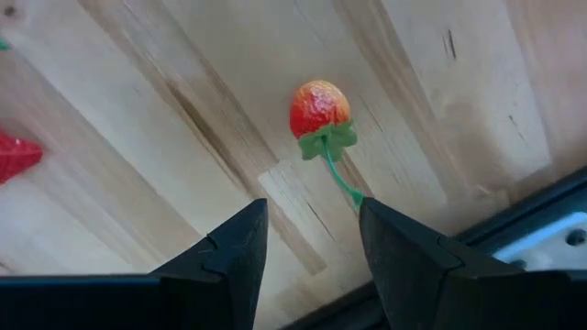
Relative to the jaws, the side-to-side position of the small red strawberry at (21,152) is 12.3 centimeters to the left.
From the wrist cam's viewpoint, getting the tool on the small red strawberry at (21,152) means going up.
Counting only the direction the gripper points, the small red strawberry at (21,152) is ahead of the jaw tips by 2.2 centimeters.
